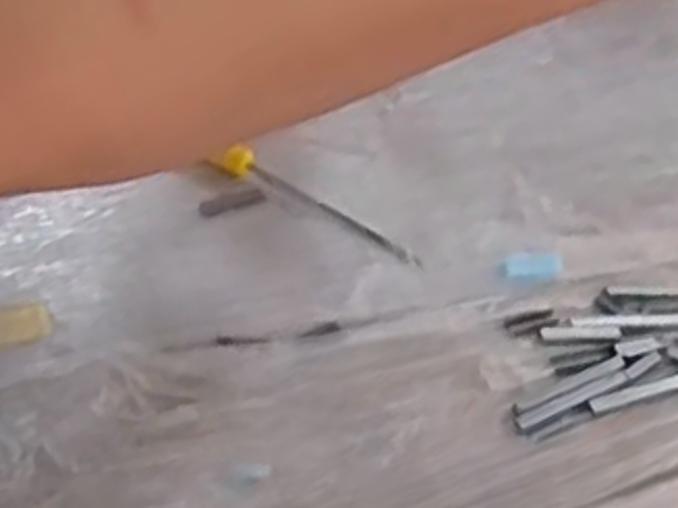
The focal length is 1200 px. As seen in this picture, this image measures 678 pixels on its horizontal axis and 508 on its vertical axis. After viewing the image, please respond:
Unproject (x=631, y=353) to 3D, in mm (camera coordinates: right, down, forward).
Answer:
(240, 82, 1017)

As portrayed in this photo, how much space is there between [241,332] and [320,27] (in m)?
0.726

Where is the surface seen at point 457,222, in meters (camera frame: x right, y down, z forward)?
(0.103, -0.027, 1.072)

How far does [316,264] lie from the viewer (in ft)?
3.395

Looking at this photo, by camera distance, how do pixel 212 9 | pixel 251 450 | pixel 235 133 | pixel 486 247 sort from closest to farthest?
pixel 212 9, pixel 235 133, pixel 251 450, pixel 486 247

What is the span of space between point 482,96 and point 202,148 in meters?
0.946

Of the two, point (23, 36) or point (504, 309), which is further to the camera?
point (504, 309)

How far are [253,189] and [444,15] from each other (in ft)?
2.639

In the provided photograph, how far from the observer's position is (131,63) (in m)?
0.286

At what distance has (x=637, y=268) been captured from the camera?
1051 millimetres

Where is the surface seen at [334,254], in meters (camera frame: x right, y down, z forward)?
(-0.004, 0.000, 1.042)

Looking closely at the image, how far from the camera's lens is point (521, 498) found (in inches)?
36.95

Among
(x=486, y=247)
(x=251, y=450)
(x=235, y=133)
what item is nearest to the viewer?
(x=235, y=133)

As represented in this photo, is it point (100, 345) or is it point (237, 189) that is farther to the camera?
point (237, 189)

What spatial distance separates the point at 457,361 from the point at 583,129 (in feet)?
0.998

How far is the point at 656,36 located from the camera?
123.1cm

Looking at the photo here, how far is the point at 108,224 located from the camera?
1066 millimetres

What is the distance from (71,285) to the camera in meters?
1.032

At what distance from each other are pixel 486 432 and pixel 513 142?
326 millimetres

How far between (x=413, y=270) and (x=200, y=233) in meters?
0.188

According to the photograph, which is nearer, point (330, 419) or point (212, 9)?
point (212, 9)

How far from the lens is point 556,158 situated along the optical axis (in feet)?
3.729

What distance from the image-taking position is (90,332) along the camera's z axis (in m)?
0.986
